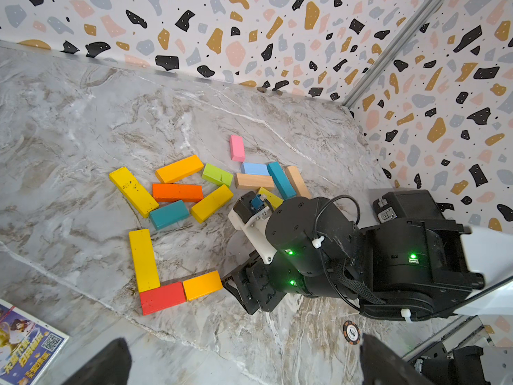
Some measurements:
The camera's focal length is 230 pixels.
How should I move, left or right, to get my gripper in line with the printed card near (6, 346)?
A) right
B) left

B)

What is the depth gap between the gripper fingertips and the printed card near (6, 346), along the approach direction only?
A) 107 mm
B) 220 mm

A)

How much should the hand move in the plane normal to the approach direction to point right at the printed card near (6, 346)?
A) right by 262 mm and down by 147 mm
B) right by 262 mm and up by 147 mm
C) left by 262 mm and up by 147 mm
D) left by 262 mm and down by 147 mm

D)

